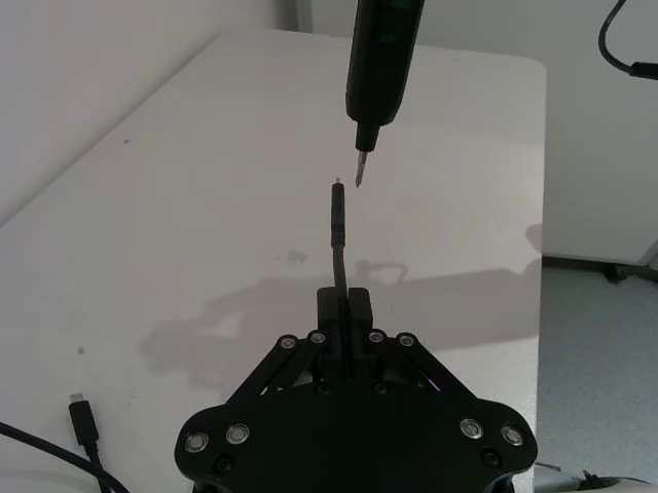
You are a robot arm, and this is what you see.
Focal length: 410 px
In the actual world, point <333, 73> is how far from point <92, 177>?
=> The distance is about 14.8 in.
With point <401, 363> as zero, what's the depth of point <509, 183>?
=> I'd say 12.6 in.
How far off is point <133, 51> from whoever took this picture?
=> Looks like 21.8 in.
